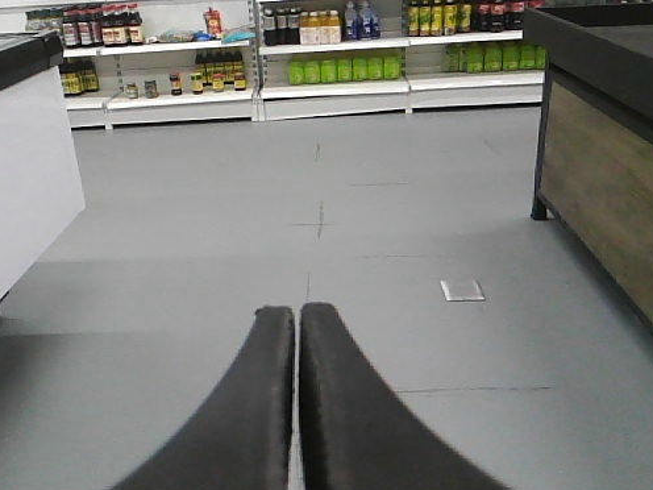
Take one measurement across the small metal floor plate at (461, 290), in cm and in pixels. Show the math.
Actual size ≈ 11.3 cm
Opposite edges: (443, 290), (481, 290)
Apparent size = 481 − 443 = 38 px
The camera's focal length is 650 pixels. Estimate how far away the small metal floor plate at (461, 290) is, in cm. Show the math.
Depth = focal length × actual size ÷ apparent size = 650 × 11.3 ÷ 38 = 193.3 cm
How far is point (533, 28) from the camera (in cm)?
208.7
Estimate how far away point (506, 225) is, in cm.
237.8
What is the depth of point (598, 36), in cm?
158.6
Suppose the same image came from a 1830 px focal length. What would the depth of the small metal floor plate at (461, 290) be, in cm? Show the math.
Depth = focal length × actual size ÷ apparent size = 1830 × 11.3 ÷ 38 = 544.2 cm
